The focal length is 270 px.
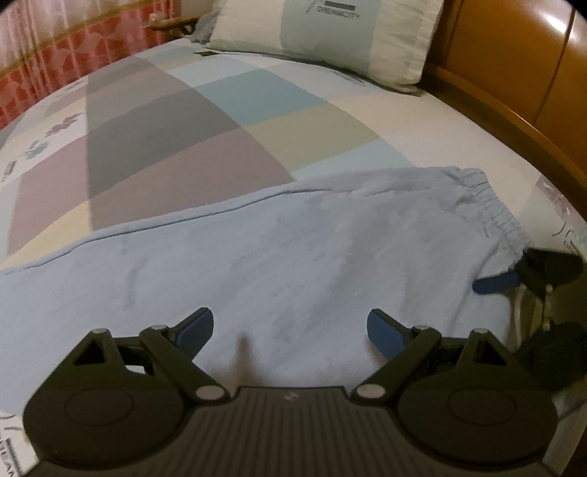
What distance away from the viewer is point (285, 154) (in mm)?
329

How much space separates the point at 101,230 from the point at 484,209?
1.548 feet

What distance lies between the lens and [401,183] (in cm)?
30.9

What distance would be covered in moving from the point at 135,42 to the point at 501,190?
2.20m

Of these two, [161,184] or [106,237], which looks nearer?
[106,237]

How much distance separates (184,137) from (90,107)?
0.41 m

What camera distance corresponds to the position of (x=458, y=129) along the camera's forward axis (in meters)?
0.42

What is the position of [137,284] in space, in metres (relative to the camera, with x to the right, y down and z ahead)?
(-0.142, 0.034, 0.223)

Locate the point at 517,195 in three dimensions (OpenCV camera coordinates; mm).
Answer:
(369, -85, 322)

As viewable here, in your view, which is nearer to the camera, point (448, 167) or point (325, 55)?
point (448, 167)

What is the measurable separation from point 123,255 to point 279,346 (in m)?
0.18

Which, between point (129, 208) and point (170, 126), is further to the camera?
point (170, 126)

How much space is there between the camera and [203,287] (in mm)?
225

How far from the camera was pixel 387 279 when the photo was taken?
0.23 meters

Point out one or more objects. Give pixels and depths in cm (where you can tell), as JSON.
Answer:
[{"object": "wooden headboard", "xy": [520, 73]}, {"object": "pillow", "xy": [330, 37], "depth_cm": 45.5}, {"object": "gathered elastic waistband", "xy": [488, 205], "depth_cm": 29.8}, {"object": "bed", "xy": [183, 121], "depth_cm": 38.0}, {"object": "red patterned curtain", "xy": [55, 59]}]

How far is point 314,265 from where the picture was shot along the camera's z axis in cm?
24.0

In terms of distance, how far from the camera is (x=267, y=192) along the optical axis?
11.34 inches

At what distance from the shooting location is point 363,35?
0.42 metres
